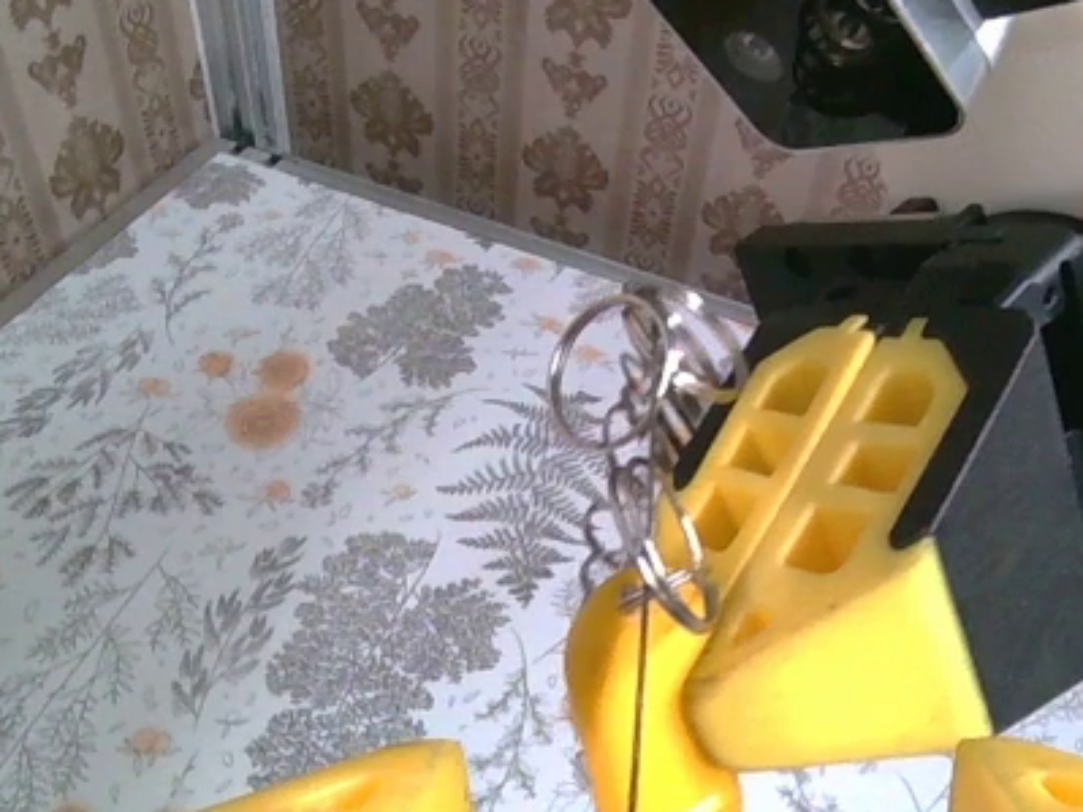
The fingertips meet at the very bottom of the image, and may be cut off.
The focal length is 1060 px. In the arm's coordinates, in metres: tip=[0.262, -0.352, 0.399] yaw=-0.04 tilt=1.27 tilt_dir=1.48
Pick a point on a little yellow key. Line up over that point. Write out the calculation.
Little yellow key: at (663, 767)
Spot straight below the gripper: below the picture
Error right in the picture: about -0.001 m
Error up in the picture: about 0.021 m
Picture right, in the arm's axes = (cos(yaw), sin(yaw)) = (cos(-0.04), sin(-0.04)) = (0.999, -0.040)
Picture up, in the arm's axes = (-sin(yaw), cos(yaw)) = (0.040, 0.999)
Move = error right * picture right + error up * picture up = -0.001 * (0.999, -0.040) + 0.021 * (0.040, 0.999) = (0.000, 0.021) m
Goal = tip + move = (0.262, -0.352) + (0.000, 0.021) = (0.262, -0.331) m
Distance to move = sqrt(0.000^2 + 0.021^2) = 0.021 m
Already lined up (within 0.02 m)? 0.021 >= 0.02, so no
